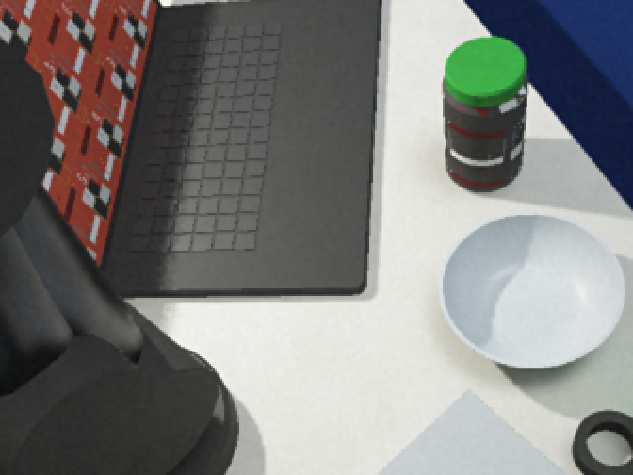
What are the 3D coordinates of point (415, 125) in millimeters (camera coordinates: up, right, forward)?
(100, 88, 798)

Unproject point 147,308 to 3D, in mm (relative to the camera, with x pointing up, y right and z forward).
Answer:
(-60, -144, 736)

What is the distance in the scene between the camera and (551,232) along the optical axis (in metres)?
0.687

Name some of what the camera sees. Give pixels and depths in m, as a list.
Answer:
- jar [485, 114]: 0.660 m

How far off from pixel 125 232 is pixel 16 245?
372mm

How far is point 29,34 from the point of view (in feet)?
2.323

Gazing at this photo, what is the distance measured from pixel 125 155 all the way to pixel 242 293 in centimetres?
19.0

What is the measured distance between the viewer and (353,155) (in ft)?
2.543

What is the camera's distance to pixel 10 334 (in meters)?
0.412

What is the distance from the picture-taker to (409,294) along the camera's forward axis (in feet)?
2.309

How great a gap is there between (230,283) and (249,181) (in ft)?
0.339

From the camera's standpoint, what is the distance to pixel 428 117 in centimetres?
80.0

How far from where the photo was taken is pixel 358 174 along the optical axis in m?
0.763

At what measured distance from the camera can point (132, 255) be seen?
0.754m

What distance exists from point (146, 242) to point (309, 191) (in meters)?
0.149
